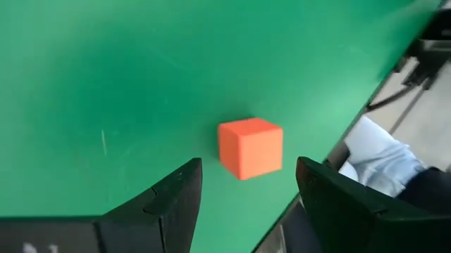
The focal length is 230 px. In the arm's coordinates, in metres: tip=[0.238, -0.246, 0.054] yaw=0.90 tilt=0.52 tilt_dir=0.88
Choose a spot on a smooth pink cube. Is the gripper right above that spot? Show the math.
Smooth pink cube: pixel (251, 147)
Spot straight below the gripper: (202, 132)
Error right in the image: about 0.017 m
Error up in the image: about -0.002 m
Image right, in the arm's axes = (cos(yaw), sin(yaw)) = (cos(0.90), sin(0.90)) = (0.622, 0.783)
Image up, in the arm's axes = (-sin(yaw), cos(yaw)) = (-0.783, 0.622)
Move = error right * image right + error up * image up = 0.017 * (0.622, 0.783) + (-0.002) * (-0.783, 0.622) = (0.012, 0.012) m
Target = tip + move = (0.238, -0.246) + (0.012, 0.012) = (0.250, -0.234) m
Length of the move = sqrt(0.012^2 + 0.012^2) = 0.017 m
Lined up (within 0.02 m)? 0.017 < 0.02, so yes
